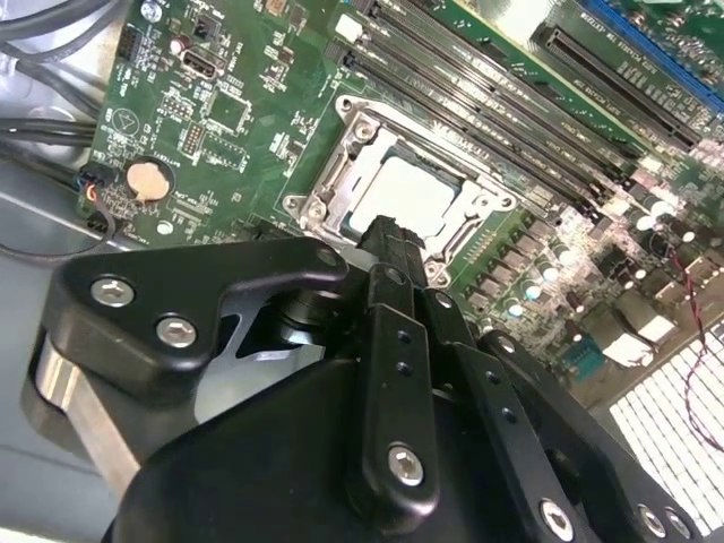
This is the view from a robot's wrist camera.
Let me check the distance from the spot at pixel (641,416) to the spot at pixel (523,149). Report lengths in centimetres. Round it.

16 cm

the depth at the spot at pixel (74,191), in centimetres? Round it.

24 cm

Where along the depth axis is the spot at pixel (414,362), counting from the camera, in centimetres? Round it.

9 cm

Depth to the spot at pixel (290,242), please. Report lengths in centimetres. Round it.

11 cm

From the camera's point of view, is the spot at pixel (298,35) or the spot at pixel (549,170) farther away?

The spot at pixel (549,170)

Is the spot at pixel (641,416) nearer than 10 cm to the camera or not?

No

